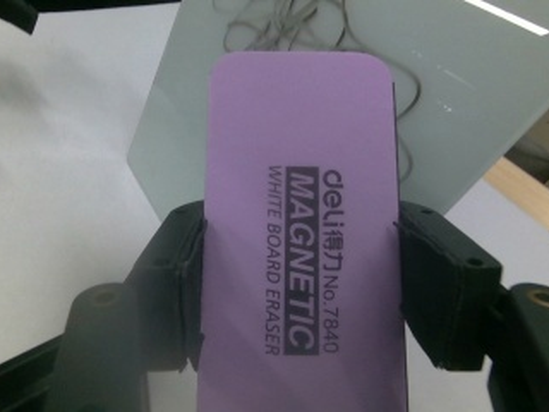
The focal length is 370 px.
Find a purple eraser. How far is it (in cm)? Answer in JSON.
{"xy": [302, 354], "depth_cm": 8.5}
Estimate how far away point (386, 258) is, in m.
0.086
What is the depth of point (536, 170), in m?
1.325
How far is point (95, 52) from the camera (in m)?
0.420
